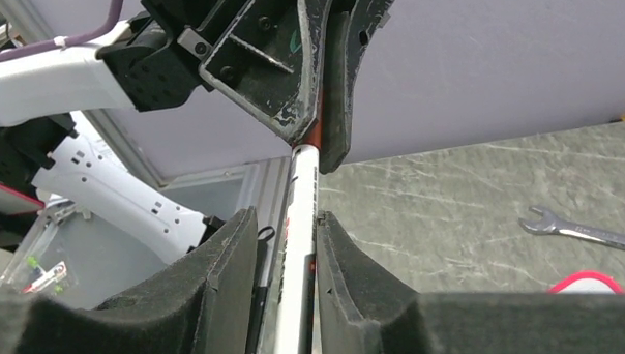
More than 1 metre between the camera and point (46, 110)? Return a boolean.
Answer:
False
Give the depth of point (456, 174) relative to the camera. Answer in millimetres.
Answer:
Approx. 715 millimetres
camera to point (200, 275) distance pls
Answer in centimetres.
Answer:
Approx. 9 centimetres
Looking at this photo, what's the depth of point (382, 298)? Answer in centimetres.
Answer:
Approx. 8 centimetres
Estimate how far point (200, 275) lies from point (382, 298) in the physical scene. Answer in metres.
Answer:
Approx. 0.04 metres
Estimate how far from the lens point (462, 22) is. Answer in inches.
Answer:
Approx. 25 inches
